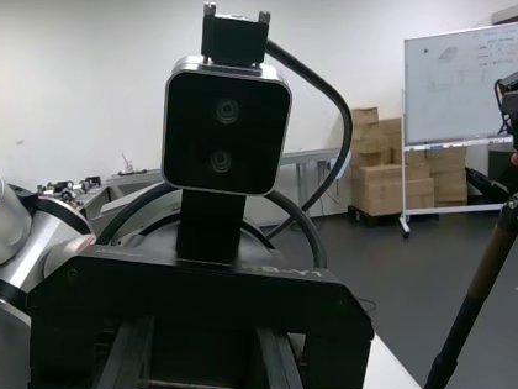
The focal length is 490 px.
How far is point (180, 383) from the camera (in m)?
0.166
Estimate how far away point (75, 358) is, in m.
0.163
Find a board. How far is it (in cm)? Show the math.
Position in the image: (444, 88)
Endpoints: (461, 32), (461, 138)
Apparent span = 138 - 32 = 106 px
Real span ≈ 83.8 cm
Distance from the camera = focal length · real span / apparent span = 490 · 83.8 / 106 = 387.4 cm
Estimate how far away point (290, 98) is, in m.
0.156
